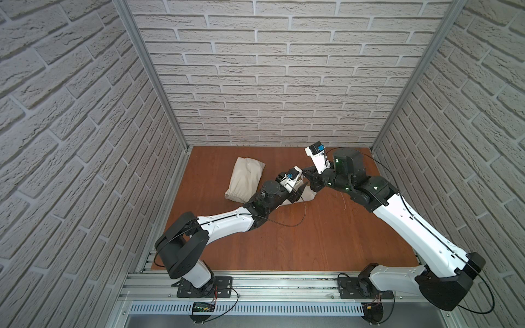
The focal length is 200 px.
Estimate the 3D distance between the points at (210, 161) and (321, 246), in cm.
75.1
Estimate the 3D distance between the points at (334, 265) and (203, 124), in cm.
97.7
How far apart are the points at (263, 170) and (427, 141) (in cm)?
76.8
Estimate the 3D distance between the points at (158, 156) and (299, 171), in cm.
72.1
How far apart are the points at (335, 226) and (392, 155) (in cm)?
53.3
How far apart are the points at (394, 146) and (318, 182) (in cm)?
72.2
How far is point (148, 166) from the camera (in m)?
0.891
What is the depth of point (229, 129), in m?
1.169
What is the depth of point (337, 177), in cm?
56.3
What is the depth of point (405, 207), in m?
0.452
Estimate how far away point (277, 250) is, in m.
0.845
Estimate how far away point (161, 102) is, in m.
0.997
